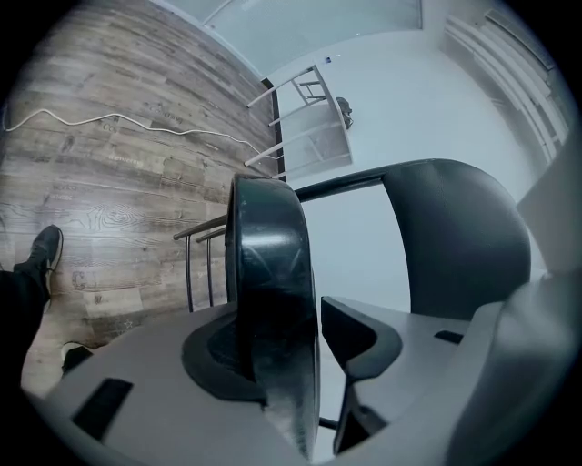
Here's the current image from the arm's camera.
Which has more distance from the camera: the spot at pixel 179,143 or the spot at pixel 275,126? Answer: It's the spot at pixel 275,126.
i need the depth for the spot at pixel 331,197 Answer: 1.195 m.
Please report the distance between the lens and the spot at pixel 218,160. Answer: Looks like 0.816 m.
